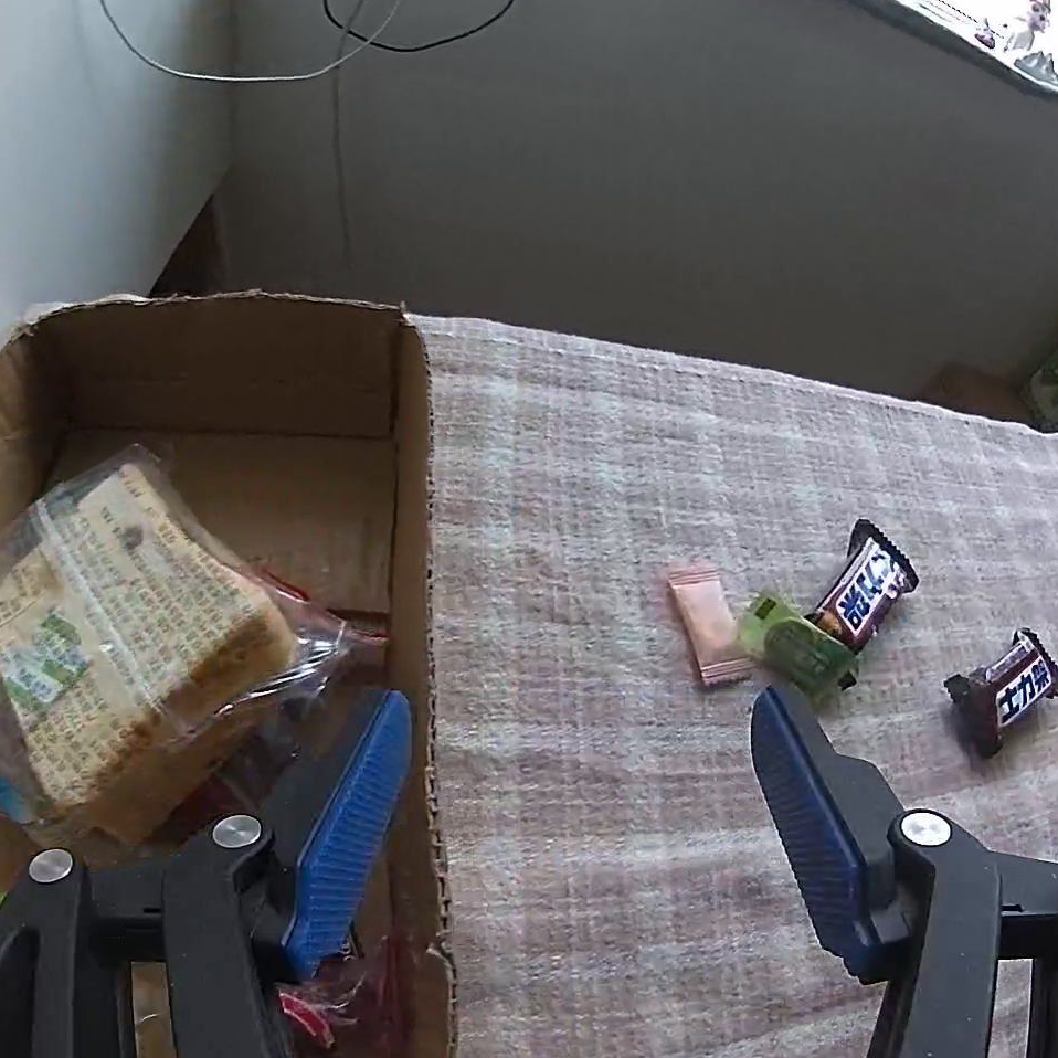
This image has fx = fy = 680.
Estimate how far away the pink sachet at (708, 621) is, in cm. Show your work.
Actual size ≈ 5.0 cm
Edges: (689, 564), (729, 684)
Apparent size = √((729 - 689)² + (684 - 564)²) = 126 px
Distance from the camera = focal length · actual size / apparent size = 680 · 5.0 / 126 = 27.0 cm
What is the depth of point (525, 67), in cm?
51.8
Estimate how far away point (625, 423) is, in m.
0.306
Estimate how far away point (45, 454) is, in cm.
21.1
